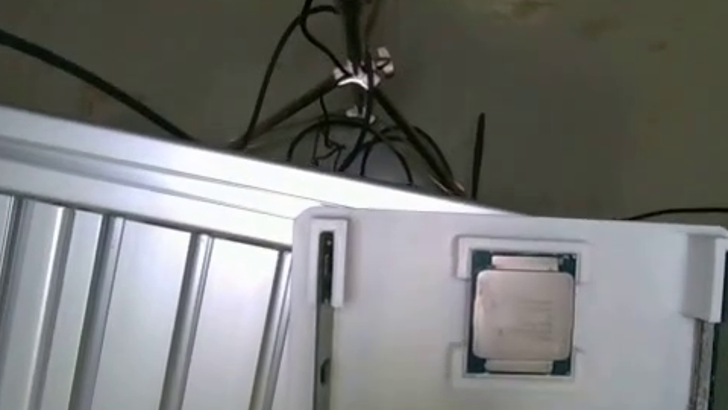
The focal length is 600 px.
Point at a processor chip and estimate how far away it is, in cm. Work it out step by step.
Location: (522, 301)
Edge pixels: (519, 373), (524, 255)
Span in the image = √((524 - 519)² + (373 - 255)²) = 118 px
True span ≈ 5.0 cm
Depth = focal length × true span / span in the image = 600 × 5.0 / 118 = 25.4 cm
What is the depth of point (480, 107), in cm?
112.1
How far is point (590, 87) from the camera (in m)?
1.14
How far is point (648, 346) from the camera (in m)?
0.27
